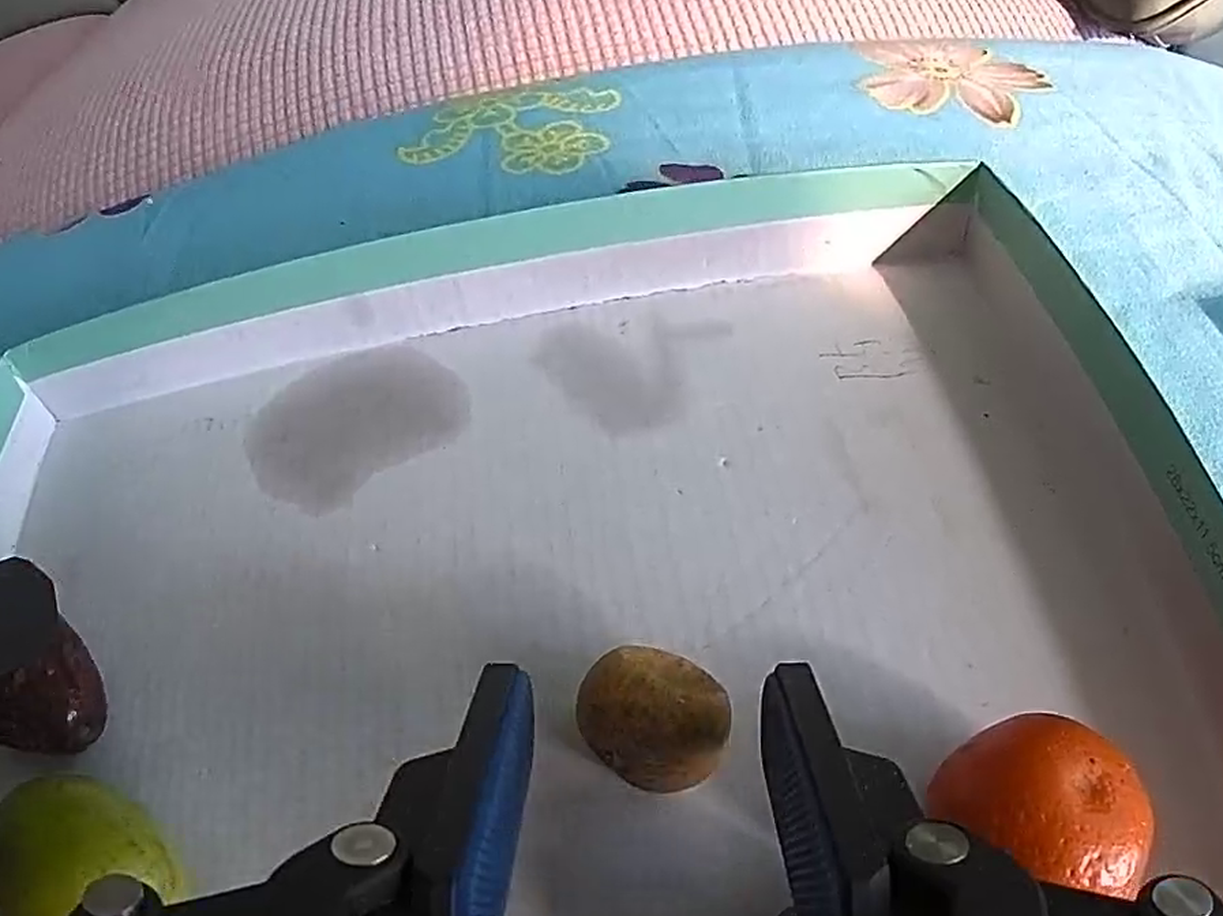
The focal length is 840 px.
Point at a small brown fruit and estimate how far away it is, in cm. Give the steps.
Position in the image: (655, 714)
Edges: (582, 683), (721, 753)
Size in the image = sqrt((721 - 582)**2 + (753 - 683)**2) = 156 px
Actual size ~ 2.6 cm
Depth = focal length * actual size / size in the image = 840 * 2.6 / 156 = 14.0 cm
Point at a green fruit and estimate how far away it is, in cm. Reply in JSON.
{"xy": [64, 832], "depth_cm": 10.7}
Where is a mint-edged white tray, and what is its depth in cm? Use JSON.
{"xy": [753, 425], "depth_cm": 19.1}
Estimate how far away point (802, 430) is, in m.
0.189
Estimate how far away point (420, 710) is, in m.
0.155
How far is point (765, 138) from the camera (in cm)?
26.5
